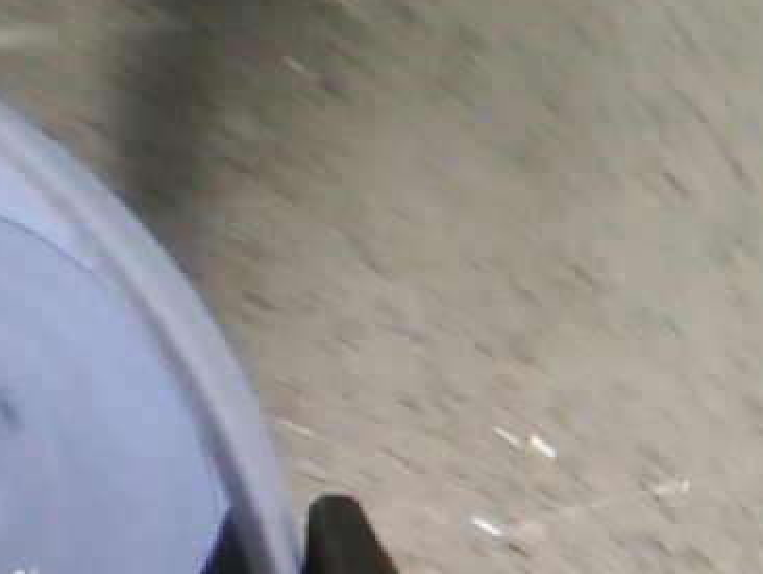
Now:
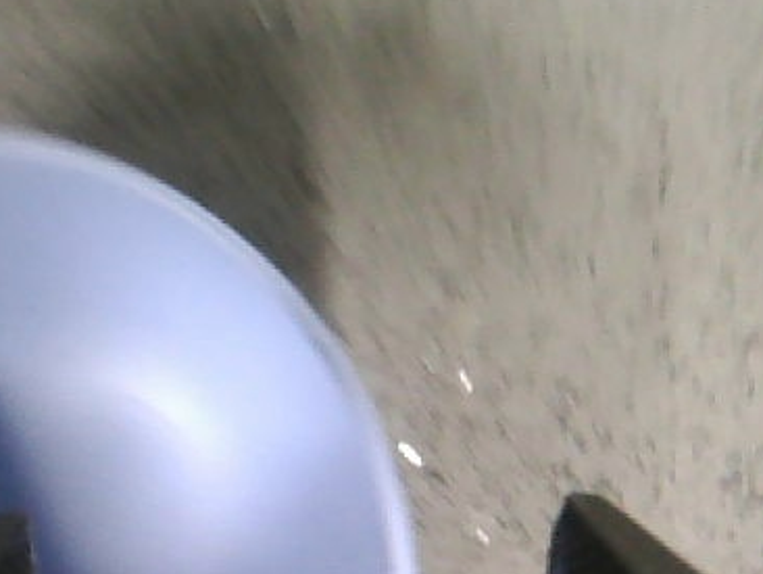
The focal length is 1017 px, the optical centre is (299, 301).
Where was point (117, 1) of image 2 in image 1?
[153, 57]
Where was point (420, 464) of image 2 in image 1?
[498, 538]
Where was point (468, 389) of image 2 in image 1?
[550, 458]
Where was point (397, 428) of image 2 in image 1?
[472, 501]
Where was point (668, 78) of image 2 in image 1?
[757, 110]
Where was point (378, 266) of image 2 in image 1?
[444, 329]
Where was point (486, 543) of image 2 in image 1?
out of view
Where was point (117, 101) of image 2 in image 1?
[160, 164]
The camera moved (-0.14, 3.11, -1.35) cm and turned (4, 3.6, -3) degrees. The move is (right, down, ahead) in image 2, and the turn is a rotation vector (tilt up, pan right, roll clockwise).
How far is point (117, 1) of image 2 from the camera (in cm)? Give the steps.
In image 1: (153, 57)
Lens distortion: small
With the camera's turn undone = (153, 57) rotated by (-4, -3.6, 3) degrees = (101, 120)
Shift in y = 120 − 1 = 119 px
Pixels from centre = 120 − 301 = -181 px
Depth = (focal length × move down − pixels from centre × move ahead) ÷ shift = (1017 × 3.11 − (-181) × (-1.35)) ÷ 119 = (3162.87 − 244.35) ÷ 119 = 2918.52 ÷ 119 = 24.5 cm
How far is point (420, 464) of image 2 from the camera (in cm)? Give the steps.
In image 1: (498, 538)
Lens distortion: small
With the camera's turn undone = (498, 538) rotated by (-4, -3.6, 3) degrees = (421, 620)
Shift in y = 620 − 464 = 156 px
Pixels from centre = 620 − 301 = 319 px
Depth = (focal length × move down − pixels from centre × move ahead) ÷ shift = (1017 × 3.11 − 319 × (-1.35)) ÷ 156 = (3162.87 − (-430.65)) ÷ 156 = 3593.52 ÷ 156 = 23.0 cm
